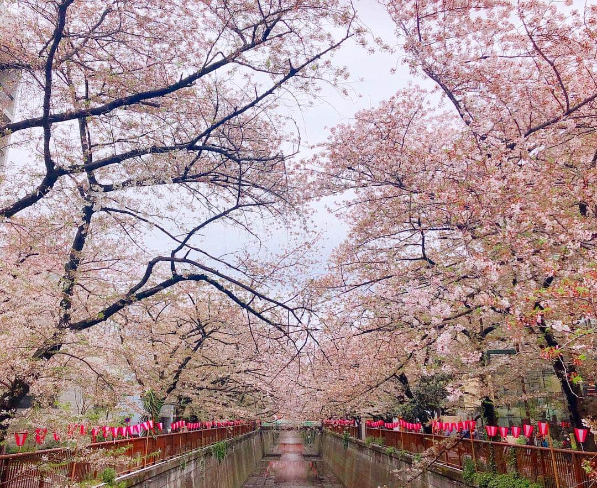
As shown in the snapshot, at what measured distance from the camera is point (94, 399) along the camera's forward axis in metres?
10.5

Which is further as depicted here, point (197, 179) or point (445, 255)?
point (445, 255)

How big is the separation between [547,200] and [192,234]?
6.73 m

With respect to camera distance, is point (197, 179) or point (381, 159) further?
point (381, 159)

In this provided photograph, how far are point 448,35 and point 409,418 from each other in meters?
18.7

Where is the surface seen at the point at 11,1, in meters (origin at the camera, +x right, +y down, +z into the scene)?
(-4.45, -3.76, 6.52)

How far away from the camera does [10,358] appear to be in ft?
22.3

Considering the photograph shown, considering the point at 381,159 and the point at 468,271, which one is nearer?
the point at 468,271

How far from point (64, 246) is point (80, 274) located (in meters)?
1.96

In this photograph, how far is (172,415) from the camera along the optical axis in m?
31.2

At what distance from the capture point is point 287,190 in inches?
344

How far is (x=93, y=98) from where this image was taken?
6.83m

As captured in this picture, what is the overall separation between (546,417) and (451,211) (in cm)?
2349

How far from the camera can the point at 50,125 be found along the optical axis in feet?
22.6

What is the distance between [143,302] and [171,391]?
7942mm

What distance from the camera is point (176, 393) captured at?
1872cm

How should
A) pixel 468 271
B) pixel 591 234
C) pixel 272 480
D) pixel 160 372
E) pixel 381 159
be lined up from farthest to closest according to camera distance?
pixel 272 480, pixel 160 372, pixel 381 159, pixel 468 271, pixel 591 234

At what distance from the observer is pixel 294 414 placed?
67000 mm

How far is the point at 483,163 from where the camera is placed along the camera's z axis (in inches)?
296

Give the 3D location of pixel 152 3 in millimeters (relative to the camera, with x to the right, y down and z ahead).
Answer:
(-2545, -4202, 7352)

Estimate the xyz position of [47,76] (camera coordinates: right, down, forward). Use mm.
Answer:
(-3476, -2317, 5820)

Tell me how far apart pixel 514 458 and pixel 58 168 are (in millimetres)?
11146

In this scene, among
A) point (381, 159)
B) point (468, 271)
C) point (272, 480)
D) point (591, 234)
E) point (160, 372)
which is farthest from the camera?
point (272, 480)
